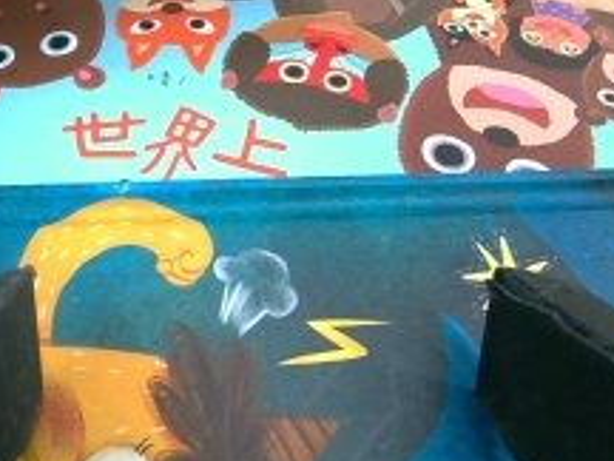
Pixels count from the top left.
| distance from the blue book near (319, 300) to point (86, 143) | 2.6 inches |
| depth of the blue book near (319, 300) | 4.4 inches |
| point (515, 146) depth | 6.0 inches |
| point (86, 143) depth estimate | 5.4 inches |
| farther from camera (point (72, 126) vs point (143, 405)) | point (72, 126) |
